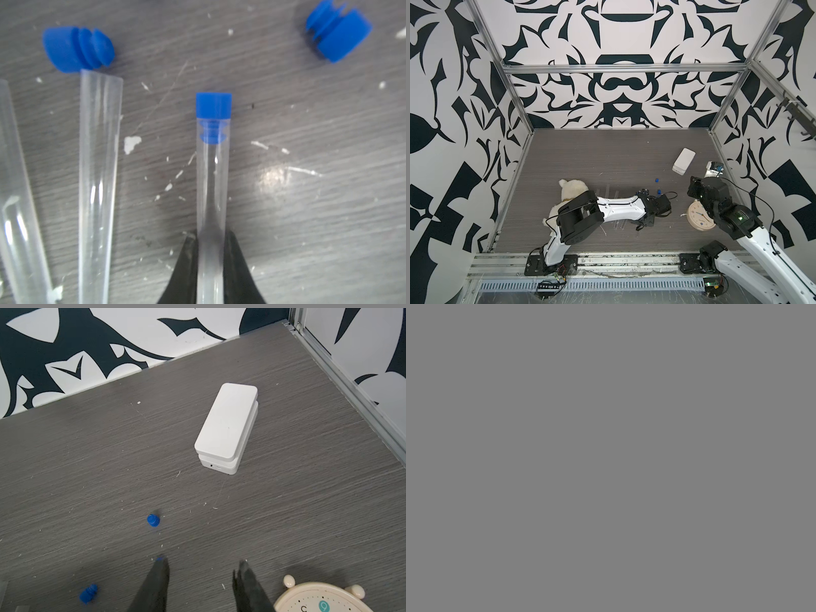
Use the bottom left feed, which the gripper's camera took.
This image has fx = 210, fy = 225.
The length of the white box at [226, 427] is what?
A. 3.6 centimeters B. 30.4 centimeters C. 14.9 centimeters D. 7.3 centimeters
C
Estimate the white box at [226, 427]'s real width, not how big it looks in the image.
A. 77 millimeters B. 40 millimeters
A
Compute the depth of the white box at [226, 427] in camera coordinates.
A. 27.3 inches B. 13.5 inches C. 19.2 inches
B
